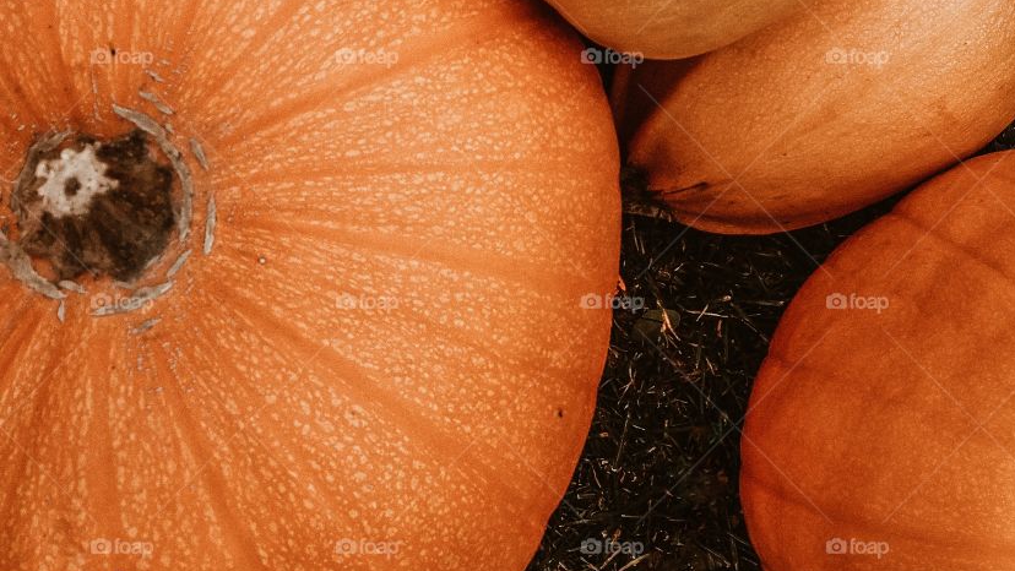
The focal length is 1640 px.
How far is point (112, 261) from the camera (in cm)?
59.9
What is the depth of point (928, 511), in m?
0.703
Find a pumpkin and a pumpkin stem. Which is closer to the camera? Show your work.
Pumpkin: pixel (856, 77), depth ≈ 72.9 cm
Pumpkin stem: pixel (95, 206), depth ≈ 58.8 cm
Compare the depths: 58.8 < 72.9
Closer: pumpkin stem
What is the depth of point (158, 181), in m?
0.602
